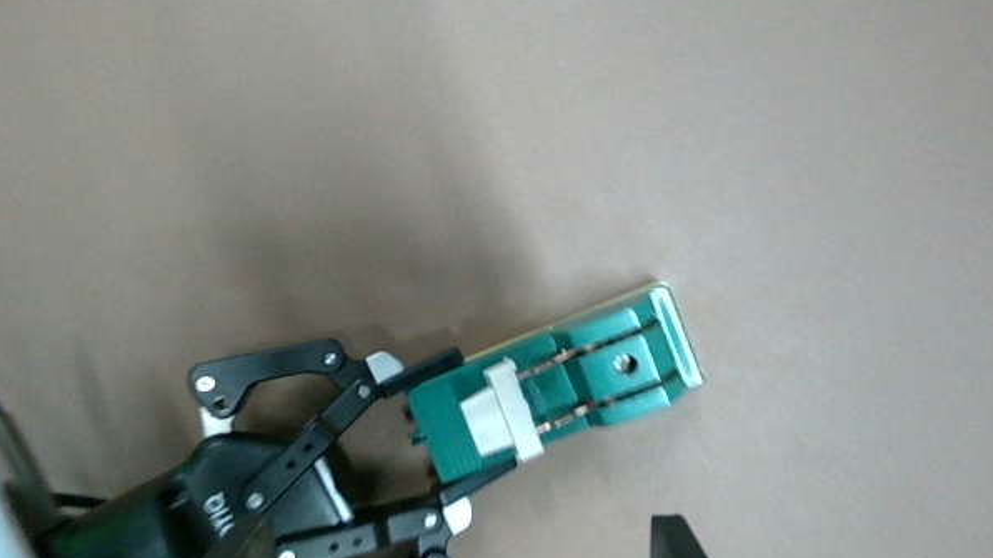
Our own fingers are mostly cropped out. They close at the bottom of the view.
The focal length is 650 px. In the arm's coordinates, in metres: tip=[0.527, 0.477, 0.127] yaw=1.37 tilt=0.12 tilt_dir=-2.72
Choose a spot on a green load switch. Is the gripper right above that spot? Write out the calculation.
Green load switch: pixel (613, 362)
Where the gripper would land: (493, 449)
Offset right in the picture ≈ 0.048 m
Offset up in the picture ≈ 0.034 m
Picture right, in the arm's axes = (cos(yaw), sin(yaw)) = (cos(1.37), sin(1.37)) = (0.199, 0.980)
Picture up, in the arm's axes = (-sin(yaw), cos(yaw)) = (-0.980, 0.199)
Move = offset right × picture right + offset up × picture up = 0.048 × (0.199, 0.980) + 0.034 × (-0.980, 0.199) = (-0.024, 0.054) m
Target = tip + move = (0.527, 0.477) + (-0.024, 0.054) = (0.503, 0.531) m
Distance to move = √((-0.024)² + 0.054²) = 0.059 m
Lined up (within 0.02 m)? 0.059 ≥ 0.02, so no
